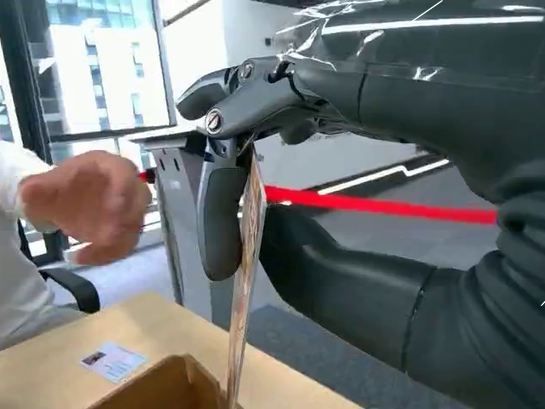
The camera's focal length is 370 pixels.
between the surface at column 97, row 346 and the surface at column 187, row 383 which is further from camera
The surface at column 97, row 346.

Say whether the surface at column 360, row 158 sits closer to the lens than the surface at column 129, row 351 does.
No.

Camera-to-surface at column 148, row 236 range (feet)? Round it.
12 ft.

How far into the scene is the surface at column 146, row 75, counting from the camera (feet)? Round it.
12 ft.

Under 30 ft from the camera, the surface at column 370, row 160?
Yes.

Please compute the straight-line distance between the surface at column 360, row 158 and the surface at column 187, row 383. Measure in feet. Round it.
15 ft.

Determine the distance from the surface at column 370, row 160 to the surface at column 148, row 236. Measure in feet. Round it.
9 ft.

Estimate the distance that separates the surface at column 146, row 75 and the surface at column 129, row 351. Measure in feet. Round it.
13 ft.

